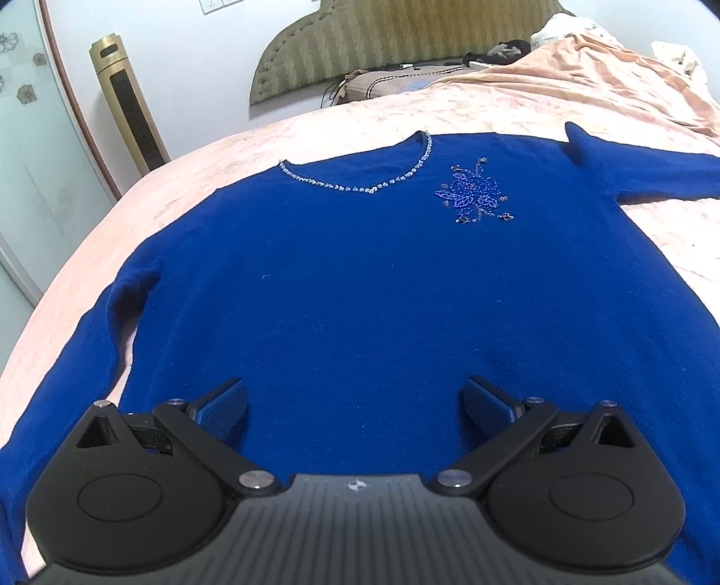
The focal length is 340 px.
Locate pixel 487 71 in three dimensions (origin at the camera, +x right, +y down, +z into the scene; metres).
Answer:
(0.295, -0.520, 0.595)

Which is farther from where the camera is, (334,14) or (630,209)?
(334,14)

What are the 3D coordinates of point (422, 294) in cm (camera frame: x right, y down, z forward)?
(3.8, -0.4, 19.6)

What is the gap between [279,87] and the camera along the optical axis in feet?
3.867

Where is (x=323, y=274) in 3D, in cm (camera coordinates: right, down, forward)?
(-2.3, -1.8, 22.7)

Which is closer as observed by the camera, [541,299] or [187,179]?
[541,299]

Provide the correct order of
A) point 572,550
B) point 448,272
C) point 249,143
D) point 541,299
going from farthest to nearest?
point 249,143
point 448,272
point 541,299
point 572,550

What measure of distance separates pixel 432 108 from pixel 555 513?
0.583 meters

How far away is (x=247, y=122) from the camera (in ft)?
4.168

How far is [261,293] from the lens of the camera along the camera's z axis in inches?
8.91

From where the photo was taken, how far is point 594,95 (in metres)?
0.402

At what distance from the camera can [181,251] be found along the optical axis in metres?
0.279

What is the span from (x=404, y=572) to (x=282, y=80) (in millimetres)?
1511

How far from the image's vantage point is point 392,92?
85.8cm

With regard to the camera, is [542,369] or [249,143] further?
[249,143]

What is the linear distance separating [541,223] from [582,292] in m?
0.071

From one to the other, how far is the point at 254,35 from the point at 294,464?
151.6cm

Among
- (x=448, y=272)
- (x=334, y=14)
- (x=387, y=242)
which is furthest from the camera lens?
(x=334, y=14)

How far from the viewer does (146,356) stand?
0.206 metres

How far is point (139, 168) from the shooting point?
102.0 cm

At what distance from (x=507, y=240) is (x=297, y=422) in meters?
0.176

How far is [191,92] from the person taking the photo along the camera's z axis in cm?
110.1

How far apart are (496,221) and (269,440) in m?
0.208
